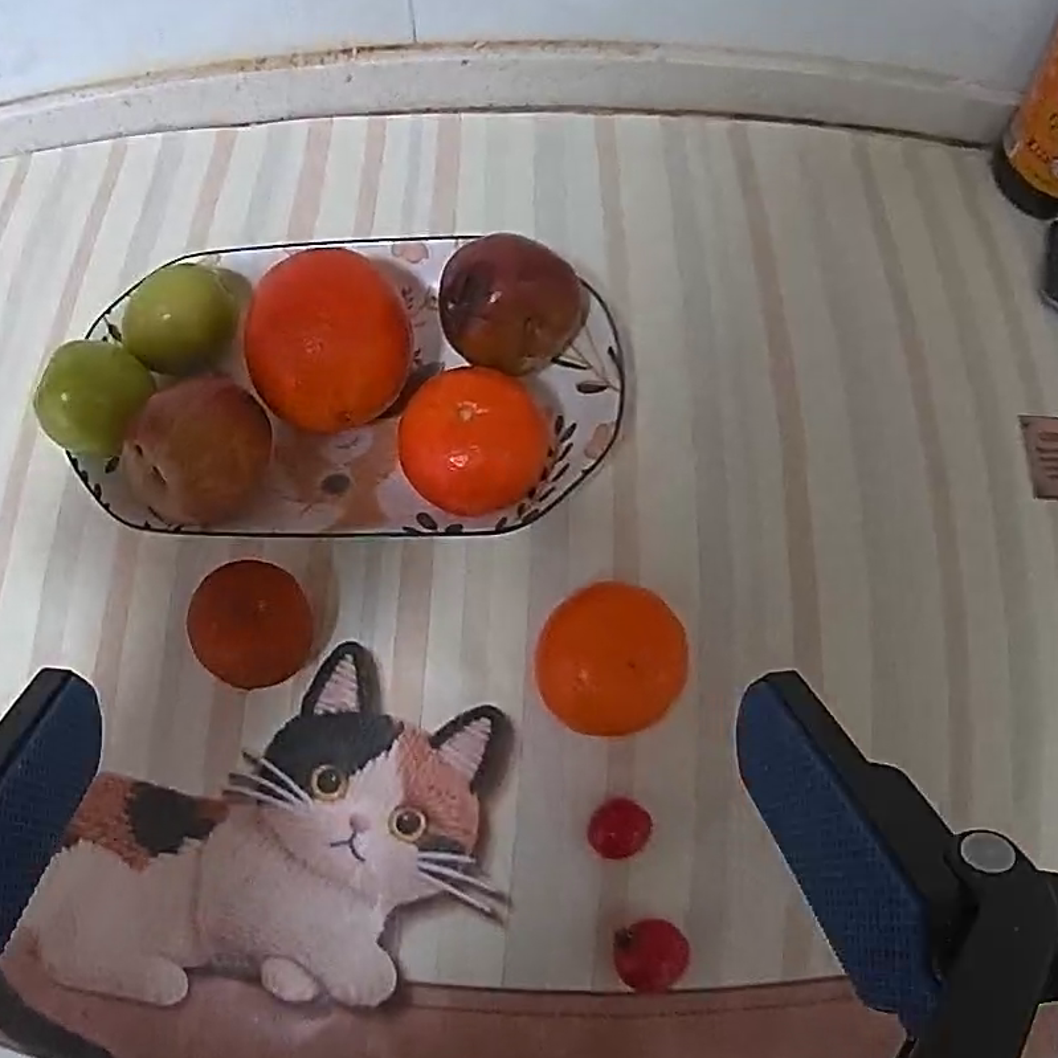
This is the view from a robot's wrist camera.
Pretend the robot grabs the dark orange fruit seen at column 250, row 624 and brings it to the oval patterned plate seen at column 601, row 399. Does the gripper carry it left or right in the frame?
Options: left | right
right
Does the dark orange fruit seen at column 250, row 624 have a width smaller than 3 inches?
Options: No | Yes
Yes
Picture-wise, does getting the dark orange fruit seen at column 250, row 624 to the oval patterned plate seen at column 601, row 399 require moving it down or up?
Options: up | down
up
